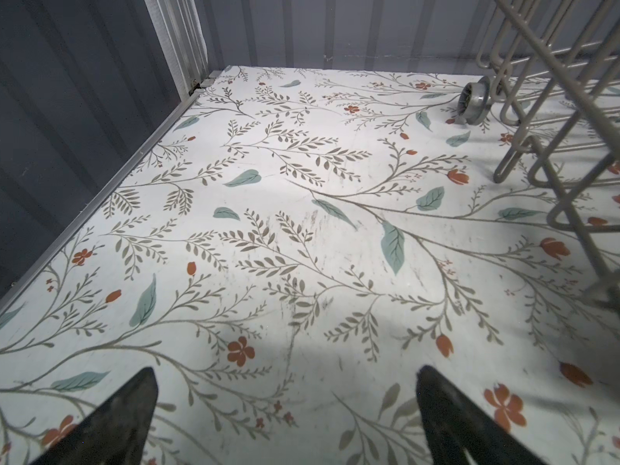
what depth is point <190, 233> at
About 18.6 cm.
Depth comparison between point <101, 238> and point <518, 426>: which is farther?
Point <101, 238>.
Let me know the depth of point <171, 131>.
About 26.8 cm.
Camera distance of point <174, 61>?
About 37.0 cm.
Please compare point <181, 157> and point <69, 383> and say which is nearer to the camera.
Point <69, 383>.
